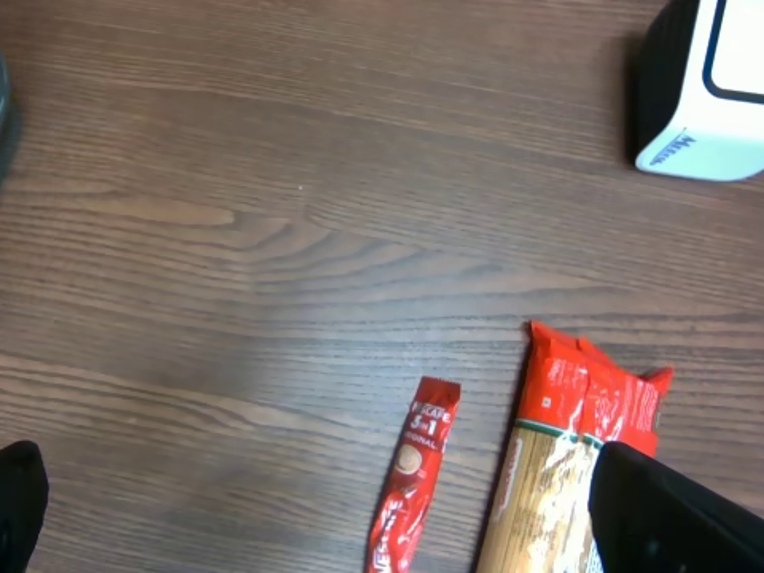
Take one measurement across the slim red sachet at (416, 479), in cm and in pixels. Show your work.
Actual size ~ 2.7 cm
Endpoints: (391, 471), (435, 485)
Apparent size = sqrt((435 - 391)**2 + (485 - 471)**2) = 46 px
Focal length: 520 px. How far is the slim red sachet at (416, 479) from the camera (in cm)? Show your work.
Distance = focal length * actual size / apparent size = 520 * 2.7 / 46 = 30.5 cm
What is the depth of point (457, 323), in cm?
34.6
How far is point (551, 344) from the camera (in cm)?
32.5
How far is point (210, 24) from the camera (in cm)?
38.6
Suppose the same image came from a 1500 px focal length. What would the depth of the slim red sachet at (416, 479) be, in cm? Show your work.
Distance = focal length * actual size / apparent size = 1500 * 2.7 / 46 = 88.0 cm
